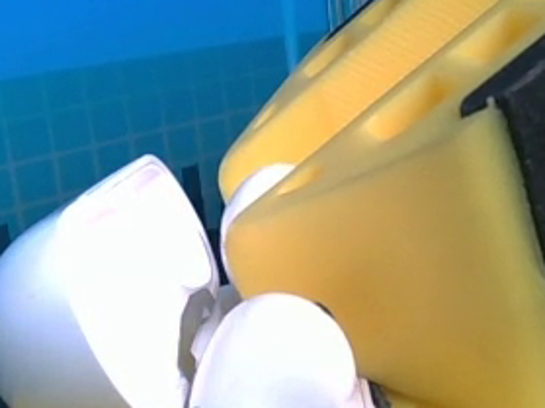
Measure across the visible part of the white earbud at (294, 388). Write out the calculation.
Real span ≈ 1.4 cm
Endpoints: (199, 373), (353, 398)
Span in pixels = √((353 - 199)² + (398 - 373)²) = 156 px
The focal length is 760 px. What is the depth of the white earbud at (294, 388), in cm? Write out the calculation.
Depth = focal length × real span / span in pixels = 760 × 1.4 / 156 = 6.8 cm
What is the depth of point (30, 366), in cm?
6.0
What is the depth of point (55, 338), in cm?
5.9
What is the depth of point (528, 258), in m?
0.066
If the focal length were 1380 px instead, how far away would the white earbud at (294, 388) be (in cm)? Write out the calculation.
Depth = focal length × real span / span in pixels = 1380 × 1.4 / 156 = 12.4 cm
